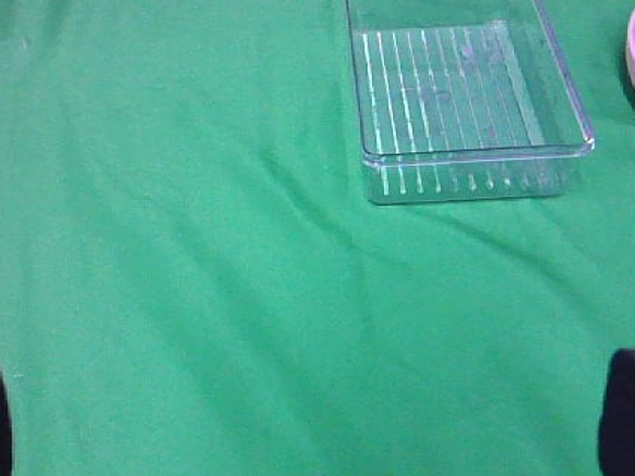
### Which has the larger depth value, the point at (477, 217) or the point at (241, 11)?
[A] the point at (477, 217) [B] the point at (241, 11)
[B]

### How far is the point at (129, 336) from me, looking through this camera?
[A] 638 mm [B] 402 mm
[B]

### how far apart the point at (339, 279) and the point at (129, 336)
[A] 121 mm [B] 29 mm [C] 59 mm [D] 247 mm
[A]

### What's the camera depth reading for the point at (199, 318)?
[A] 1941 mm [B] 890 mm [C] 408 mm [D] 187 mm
[C]

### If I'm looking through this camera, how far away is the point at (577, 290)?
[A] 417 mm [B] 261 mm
[A]

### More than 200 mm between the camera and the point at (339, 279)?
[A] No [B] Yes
[B]

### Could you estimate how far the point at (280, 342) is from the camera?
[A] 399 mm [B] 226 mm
[A]

